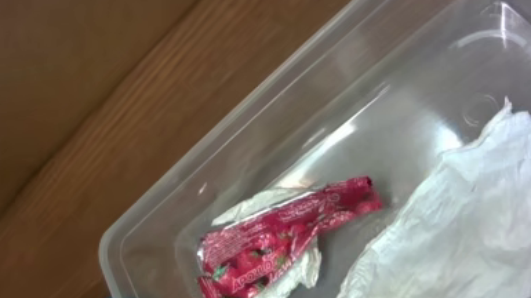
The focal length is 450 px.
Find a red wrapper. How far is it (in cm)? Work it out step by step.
Pixel: (250, 251)
Edge pixels: (200, 285), (356, 178)
Apparent size = sqrt((356 - 200)**2 + (285 - 178)**2) = 189 px
Actual size ~ 13.0 cm
Distance = focal length * actual size / apparent size = 450 * 13.0 / 189 = 31.0 cm
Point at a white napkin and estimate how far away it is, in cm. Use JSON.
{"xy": [509, 203], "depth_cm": 26.4}
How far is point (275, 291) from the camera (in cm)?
31.4
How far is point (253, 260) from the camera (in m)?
0.313
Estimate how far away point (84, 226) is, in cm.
47.6
